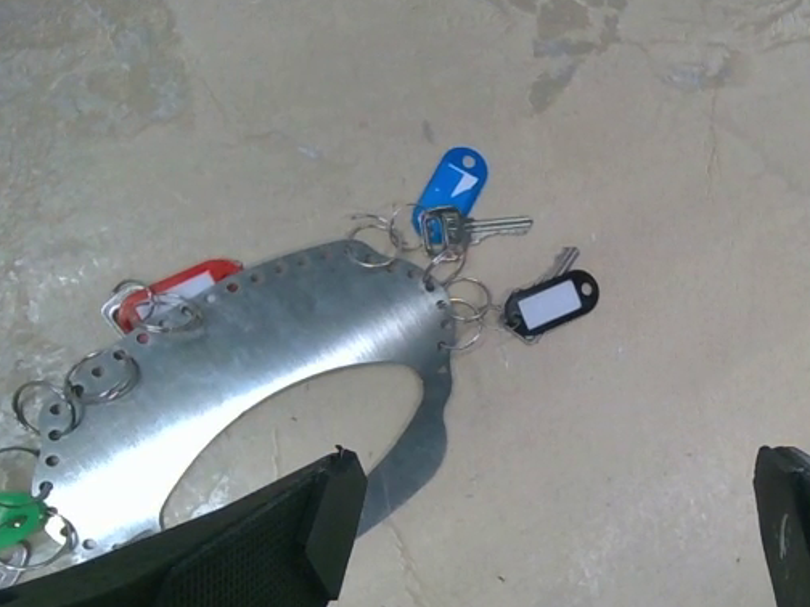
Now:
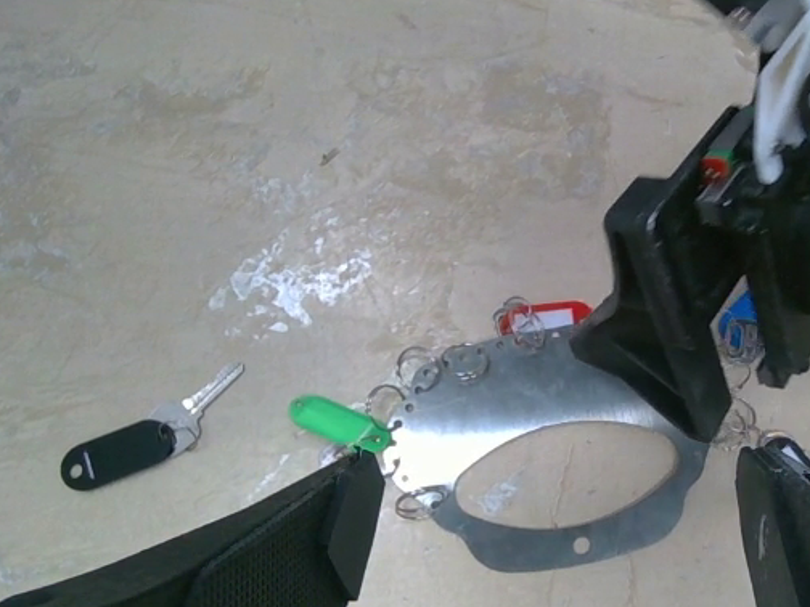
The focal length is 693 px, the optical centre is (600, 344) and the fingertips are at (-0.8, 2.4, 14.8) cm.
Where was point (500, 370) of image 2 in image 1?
[156, 367]
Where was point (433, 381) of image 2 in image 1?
[70, 417]
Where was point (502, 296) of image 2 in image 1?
[106, 285]
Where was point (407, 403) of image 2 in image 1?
[46, 457]
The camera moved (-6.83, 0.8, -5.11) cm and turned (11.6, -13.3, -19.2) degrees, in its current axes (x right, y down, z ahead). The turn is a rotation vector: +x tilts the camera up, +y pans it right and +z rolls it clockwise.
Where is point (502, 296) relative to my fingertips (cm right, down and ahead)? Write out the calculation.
In image 1: (106, 285)
Lens distortion: small
Without the rotation = (106, 285) rotated by (-11.6, 13.3, 19.2) degrees = (338, 308)
Shift in x = 338 − 502 = -164 px
Pixels from centre = 338 − 600 = -262 px
Depth = (focal length × move right − pixels from centre × move ahead) / shift = (693 × (-6.83) − (-262) × (-5.11)) / (-164) = (-4733.19 − 1338.82) / (-164) = -6072.01 / (-164) = 37.0 cm
Right of the camera = (x − centre x) × depth / focal length = (502 − 600) × 37.0 / 693 = -5.2 cm
Down from the camera = (y − centre y) × depth / focal length = (296 − 344) × 37.0 / 693 = -2.6 cm
From the fingertips = (right, down, depth) − fingertips = (-5.2, -2.6, 37.0) − (-0.8, 2.4, 14.8) = (-4.4, -5.0, 22.2) cm
Between the fingers? no
